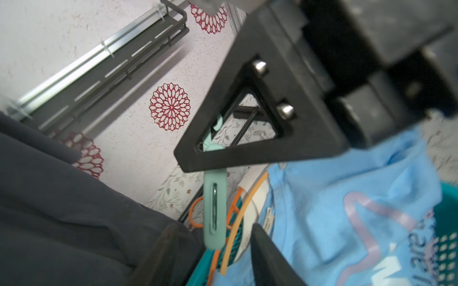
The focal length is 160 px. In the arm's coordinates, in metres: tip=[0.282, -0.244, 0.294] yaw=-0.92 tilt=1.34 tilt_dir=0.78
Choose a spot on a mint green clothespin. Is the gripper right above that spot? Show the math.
Mint green clothespin: at (214, 206)
Spot straight below the gripper: (218, 232)
Error right in the picture ≈ 0.008 m (measured parallel to the ground, though from here the point appears left of the landing spot)
Error up in the picture ≈ 0.004 m
Picture right, in the arm's axes = (cos(yaw), sin(yaw)) = (cos(-0.92), sin(-0.92)) = (0.606, -0.796)
Picture up, in the arm's axes = (-sin(yaw), cos(yaw)) = (0.796, 0.606)
Move = error right · picture right + error up · picture up = 0.008 · (0.606, -0.796) + 0.004 · (0.796, 0.606) = (0.008, -0.004) m
Target = tip + move = (0.282, -0.244) + (0.008, -0.004) = (0.290, -0.248) m
Distance to move = √(0.008² + (-0.004)²) = 0.009 m
Lined up (within 0.02 m)? 0.009 < 0.02, so yes
